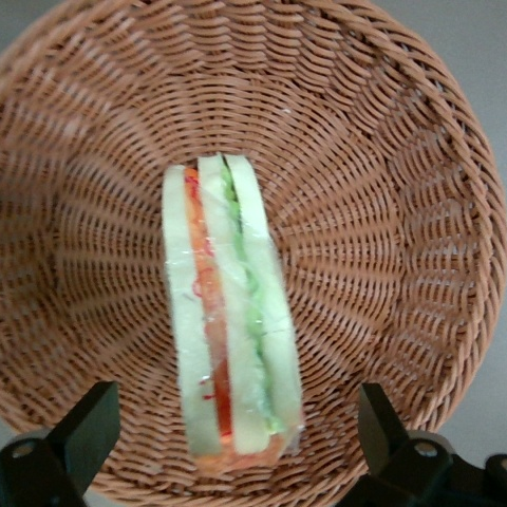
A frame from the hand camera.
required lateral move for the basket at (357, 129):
Right.
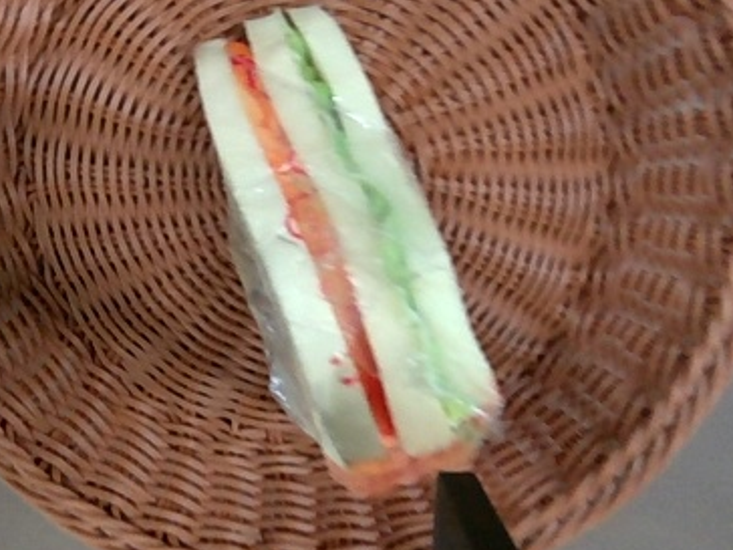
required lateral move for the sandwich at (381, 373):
Right.
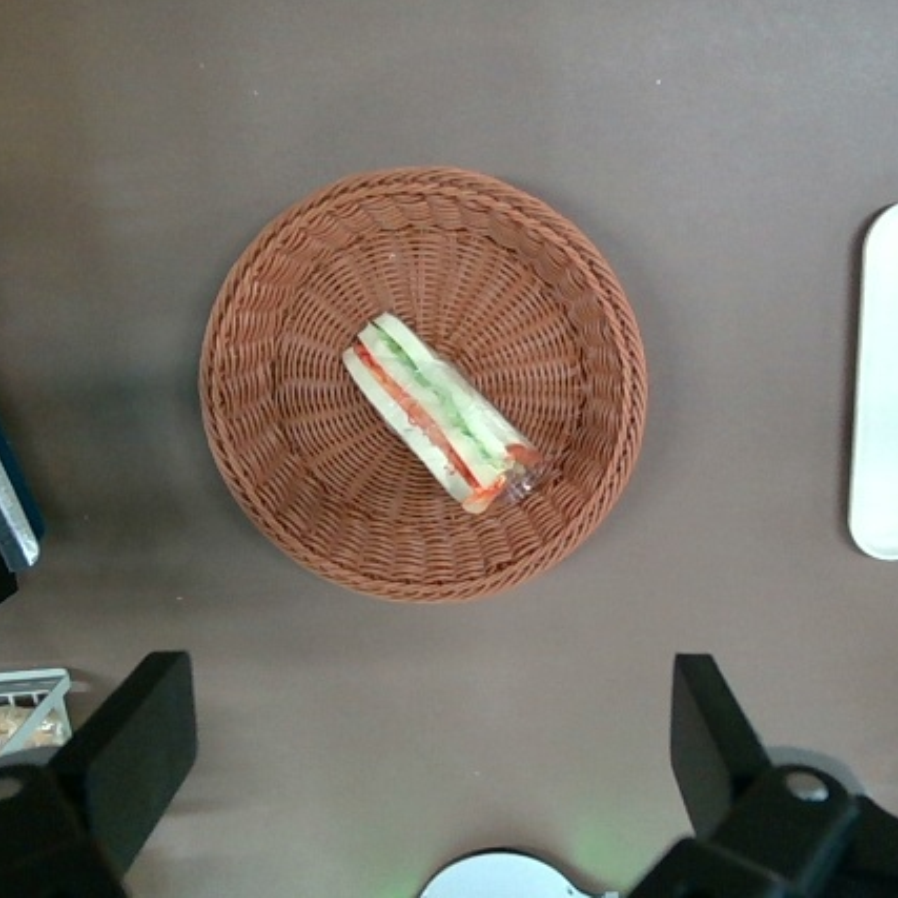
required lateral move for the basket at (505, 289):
Right.
